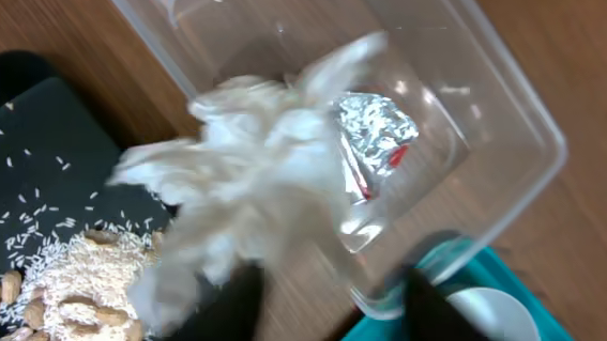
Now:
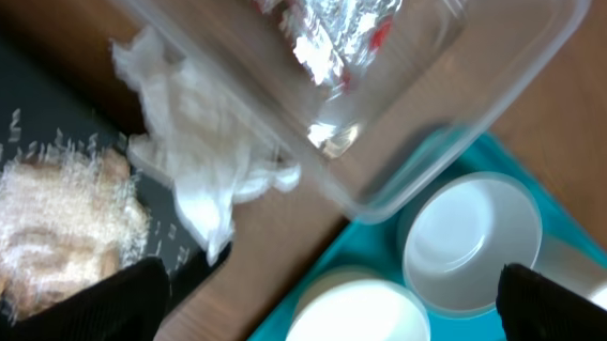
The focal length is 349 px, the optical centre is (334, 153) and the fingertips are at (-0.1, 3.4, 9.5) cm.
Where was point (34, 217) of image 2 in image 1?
[83, 287]
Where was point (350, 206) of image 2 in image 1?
[364, 299]
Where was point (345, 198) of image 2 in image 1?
[360, 291]
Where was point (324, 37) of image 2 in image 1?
[353, 155]
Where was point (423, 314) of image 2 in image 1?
out of view
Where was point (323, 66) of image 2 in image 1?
[351, 178]
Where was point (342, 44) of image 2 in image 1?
[366, 160]
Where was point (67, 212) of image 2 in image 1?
[112, 285]
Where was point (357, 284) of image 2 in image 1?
out of view
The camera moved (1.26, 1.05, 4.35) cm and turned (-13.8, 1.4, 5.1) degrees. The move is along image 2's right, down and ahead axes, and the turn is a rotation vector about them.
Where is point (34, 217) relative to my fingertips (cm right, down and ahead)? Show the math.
In image 1: (83, 287)
Lens distortion: small
Without the rotation = (83, 287) rotated by (13.8, -1.4, -5.1) degrees = (96, 219)
Shift in x = 96 - 34 = 62 px
Pixels from centre = 96 - 334 = -238 px
Depth = (focal length × move right - pixels from centre × move ahead) / shift = (349 × 1.26 - (-238) × 4.35) / 62 = (439.74 - (-1035.3)) / 62 = 1475.04 / 62 = 23.8 cm
Right of the camera ≈ -20.7 cm
Down from the camera ≈ 4.4 cm
Offset = (right, down, depth) - fingertips = (-20.7, 4.4, 23.8) - (-0.1, 3.4, 9.5) = (-20.6, 1.0, 14.3) cm
Would closing now pinch that exact spot? no
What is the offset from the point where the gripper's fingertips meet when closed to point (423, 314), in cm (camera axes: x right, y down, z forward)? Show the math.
In image 1: out of view, so can't triangulate
Depth ≈ 27.5 cm
Right of the camera = (x - centre x) × depth / focal length = (423 - 334) × 27.5 / 349 = 7.0 cm
Down from the camera = (y - centre y) × depth / focal length = (314 - 153) × 27.5 / 349 = 12.7 cm
Offset = (right, down, depth) - fingertips = (7.0, 12.7, 27.5) - (-0.1, 3.4, 9.5) = (7.1, 9.3, 18.0) cm
Would closing now pinch that exact spot? no
